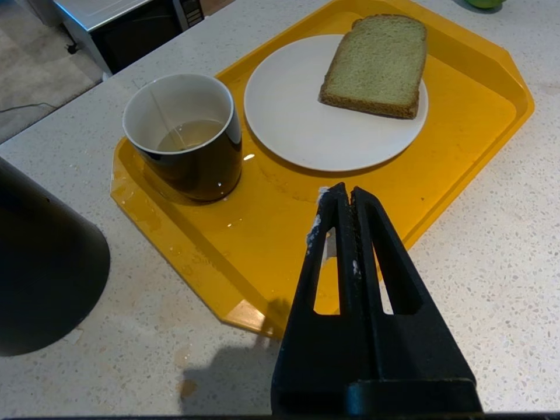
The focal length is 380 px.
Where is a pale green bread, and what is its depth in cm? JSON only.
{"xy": [377, 65], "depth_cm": 42.2}
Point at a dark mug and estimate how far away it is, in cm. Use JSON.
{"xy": [184, 137], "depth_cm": 36.1}
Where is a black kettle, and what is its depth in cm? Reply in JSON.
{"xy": [4, 233], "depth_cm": 24.1}
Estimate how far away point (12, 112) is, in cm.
152.1
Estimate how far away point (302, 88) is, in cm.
43.7
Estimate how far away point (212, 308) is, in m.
0.300
